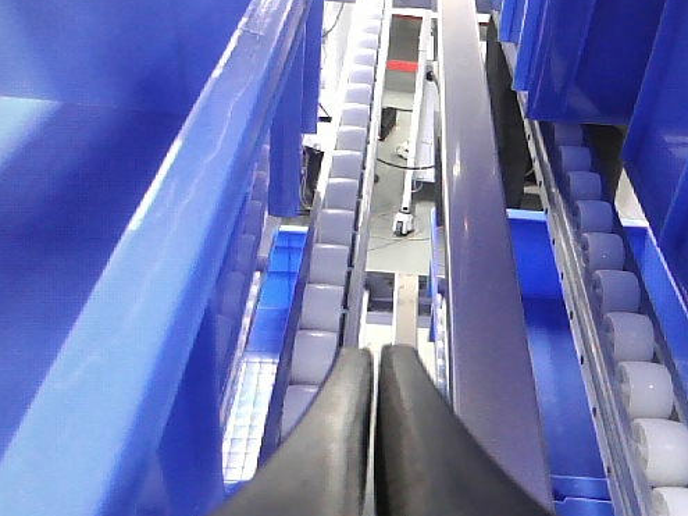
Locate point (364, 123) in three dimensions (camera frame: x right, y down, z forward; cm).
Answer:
(1.7, -11.0, 55.9)

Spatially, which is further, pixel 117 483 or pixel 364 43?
pixel 364 43

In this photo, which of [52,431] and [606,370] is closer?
[52,431]

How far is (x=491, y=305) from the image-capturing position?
0.334m

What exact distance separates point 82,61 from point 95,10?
42 mm

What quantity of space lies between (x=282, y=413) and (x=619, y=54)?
0.354 m

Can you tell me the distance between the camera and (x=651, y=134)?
43.5 centimetres

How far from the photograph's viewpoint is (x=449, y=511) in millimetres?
69

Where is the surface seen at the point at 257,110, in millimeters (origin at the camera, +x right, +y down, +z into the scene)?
(-26, -44, 206)

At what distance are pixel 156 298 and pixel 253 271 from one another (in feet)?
0.656

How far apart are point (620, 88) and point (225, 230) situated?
42.9 cm

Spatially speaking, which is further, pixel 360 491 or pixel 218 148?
pixel 218 148

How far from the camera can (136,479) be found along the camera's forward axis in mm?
118

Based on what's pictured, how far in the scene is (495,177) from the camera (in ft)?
1.394

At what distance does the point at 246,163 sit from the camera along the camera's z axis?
18.9 centimetres

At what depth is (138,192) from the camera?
0.437 metres

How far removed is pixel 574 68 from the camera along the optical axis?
1.637ft
